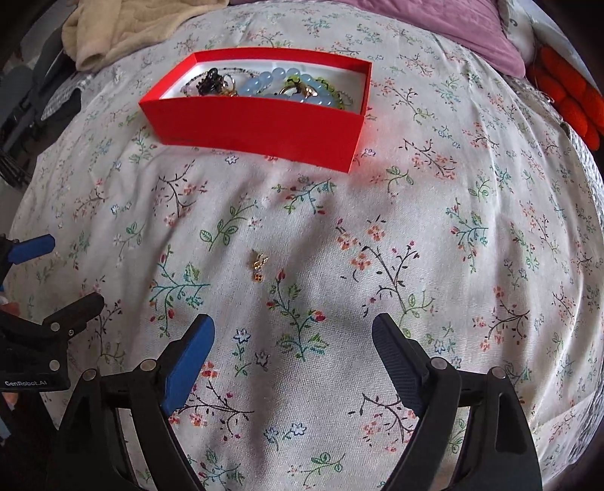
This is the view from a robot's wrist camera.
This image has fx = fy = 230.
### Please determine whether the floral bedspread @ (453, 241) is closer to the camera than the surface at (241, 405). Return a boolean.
false

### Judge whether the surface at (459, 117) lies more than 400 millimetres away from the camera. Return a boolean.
false

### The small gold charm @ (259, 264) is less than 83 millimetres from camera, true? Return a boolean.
false

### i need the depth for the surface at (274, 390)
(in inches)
4.4 inches

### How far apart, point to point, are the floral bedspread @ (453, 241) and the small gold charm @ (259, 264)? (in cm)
13.7 centimetres

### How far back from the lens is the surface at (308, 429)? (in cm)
10.1 centimetres

